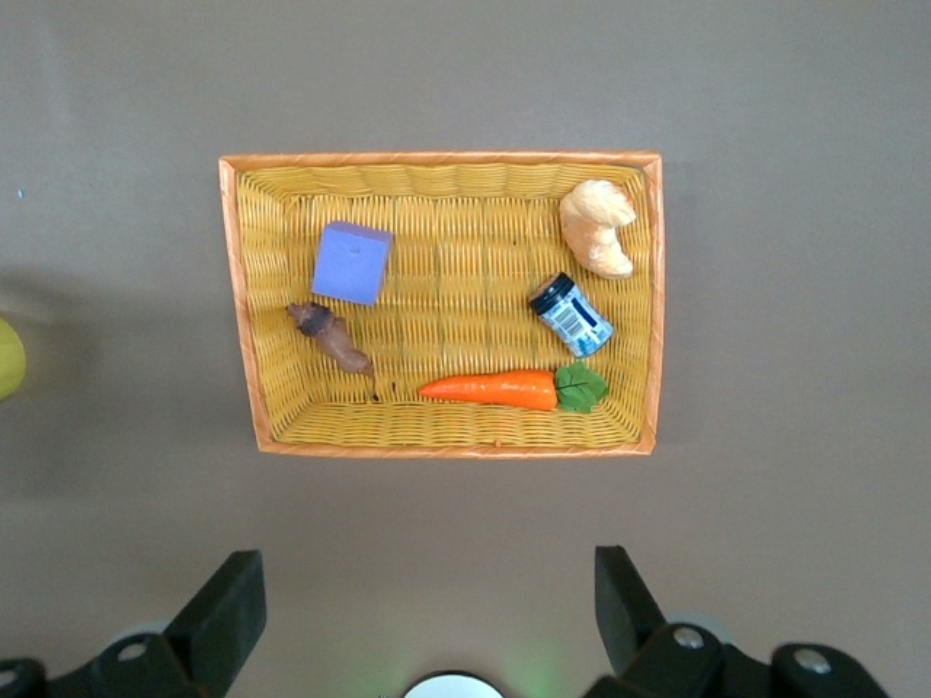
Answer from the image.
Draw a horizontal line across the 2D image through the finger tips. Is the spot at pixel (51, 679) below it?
yes
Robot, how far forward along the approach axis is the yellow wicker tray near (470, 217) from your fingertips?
around 0.416 meters
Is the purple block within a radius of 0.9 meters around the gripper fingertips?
yes
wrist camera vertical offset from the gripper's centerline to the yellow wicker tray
up 0.146 meters
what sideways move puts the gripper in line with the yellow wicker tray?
right 0.016 meters
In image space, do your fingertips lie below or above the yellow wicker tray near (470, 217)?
below
